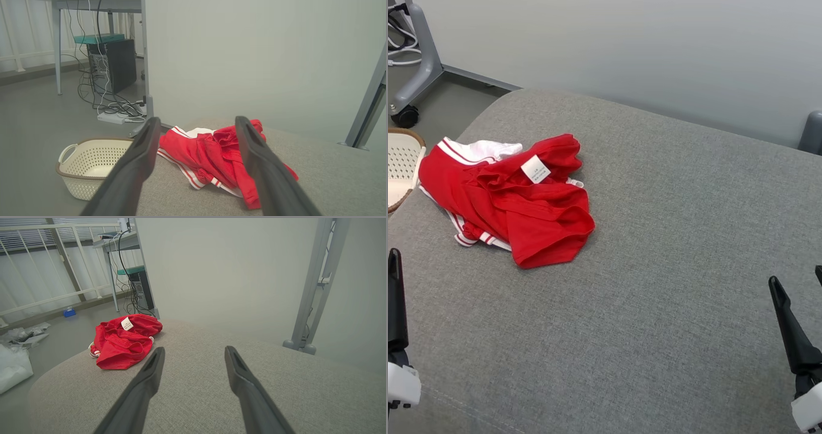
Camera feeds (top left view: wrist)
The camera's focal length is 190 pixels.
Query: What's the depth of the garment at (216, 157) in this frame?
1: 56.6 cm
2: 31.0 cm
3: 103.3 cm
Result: 2
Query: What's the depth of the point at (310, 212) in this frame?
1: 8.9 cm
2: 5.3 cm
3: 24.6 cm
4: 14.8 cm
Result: 2
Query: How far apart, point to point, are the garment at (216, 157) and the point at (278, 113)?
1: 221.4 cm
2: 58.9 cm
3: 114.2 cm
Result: 2
